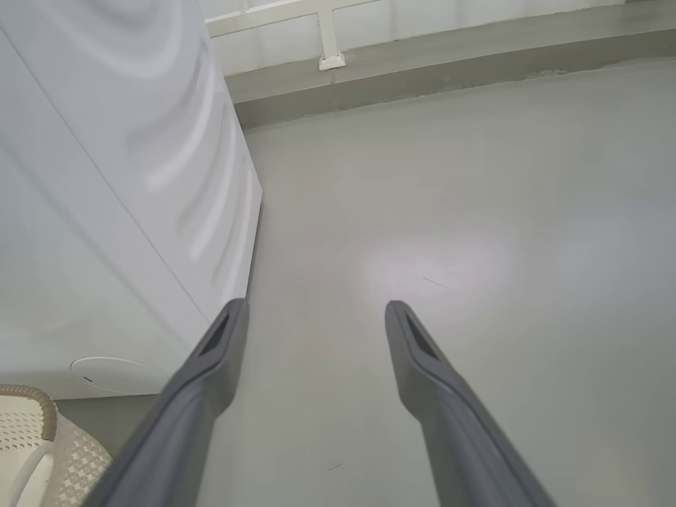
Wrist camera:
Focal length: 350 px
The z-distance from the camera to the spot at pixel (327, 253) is 0.544 m.
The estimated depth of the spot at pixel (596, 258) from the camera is 0.462 m.
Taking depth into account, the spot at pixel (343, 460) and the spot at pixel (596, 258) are 0.398 m apart.
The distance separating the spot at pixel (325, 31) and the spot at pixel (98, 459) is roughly 0.913 m.
